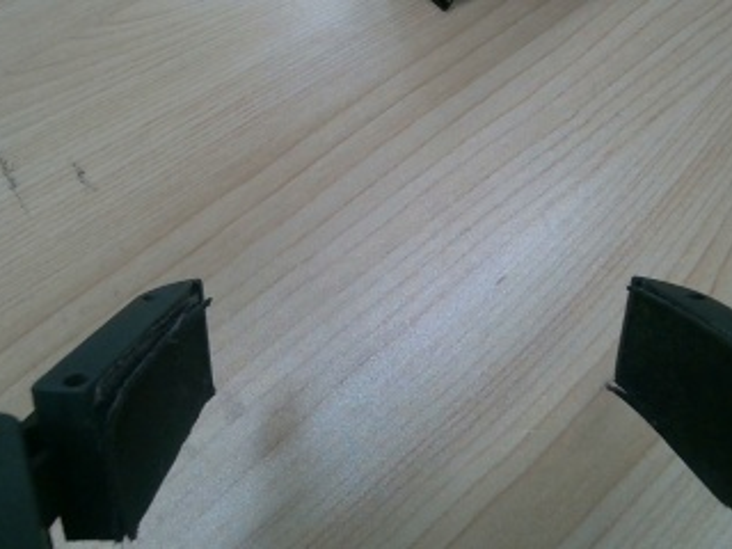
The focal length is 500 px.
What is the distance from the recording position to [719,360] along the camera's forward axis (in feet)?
0.242

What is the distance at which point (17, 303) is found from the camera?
0.153 meters

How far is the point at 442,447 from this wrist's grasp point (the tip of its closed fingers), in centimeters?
4.5

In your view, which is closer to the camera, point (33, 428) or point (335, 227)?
point (33, 428)

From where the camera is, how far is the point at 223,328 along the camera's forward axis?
0.487 feet

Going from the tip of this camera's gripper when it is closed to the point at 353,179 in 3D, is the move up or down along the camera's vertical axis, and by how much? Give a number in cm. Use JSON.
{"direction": "up", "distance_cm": 4.0}

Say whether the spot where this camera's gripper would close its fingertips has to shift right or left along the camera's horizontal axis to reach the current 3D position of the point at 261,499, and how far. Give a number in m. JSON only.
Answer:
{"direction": "left", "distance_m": 0.035}

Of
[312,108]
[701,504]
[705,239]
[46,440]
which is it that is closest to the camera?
[46,440]

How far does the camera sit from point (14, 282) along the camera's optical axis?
0.156 m

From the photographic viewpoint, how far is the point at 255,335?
0.147 meters

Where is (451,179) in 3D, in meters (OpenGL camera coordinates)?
(0.029, 0.032, -0.167)

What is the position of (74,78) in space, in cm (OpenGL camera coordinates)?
(-11.3, 7.6, -19.0)

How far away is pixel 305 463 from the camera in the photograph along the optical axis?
132 millimetres

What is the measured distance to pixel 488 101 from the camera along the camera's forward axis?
0.591ft

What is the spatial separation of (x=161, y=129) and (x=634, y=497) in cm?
18.8

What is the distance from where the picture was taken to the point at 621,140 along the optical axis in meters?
0.172

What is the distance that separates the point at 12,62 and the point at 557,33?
0.216 metres

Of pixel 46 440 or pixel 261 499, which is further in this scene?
pixel 261 499

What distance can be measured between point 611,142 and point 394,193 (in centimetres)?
7.8

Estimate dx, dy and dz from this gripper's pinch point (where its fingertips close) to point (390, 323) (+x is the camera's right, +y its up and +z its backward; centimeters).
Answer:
(-0.1, -0.7, -3.4)

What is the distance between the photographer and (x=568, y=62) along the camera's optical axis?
0.613ft

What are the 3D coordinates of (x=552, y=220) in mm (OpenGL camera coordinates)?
(60, 17, -160)

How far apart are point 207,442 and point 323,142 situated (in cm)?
10.5

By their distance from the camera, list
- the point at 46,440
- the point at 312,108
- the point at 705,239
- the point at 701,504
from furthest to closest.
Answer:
1. the point at 312,108
2. the point at 705,239
3. the point at 701,504
4. the point at 46,440

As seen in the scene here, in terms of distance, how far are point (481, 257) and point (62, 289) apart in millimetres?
132

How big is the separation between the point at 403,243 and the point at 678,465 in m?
0.096

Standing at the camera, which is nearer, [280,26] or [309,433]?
[309,433]
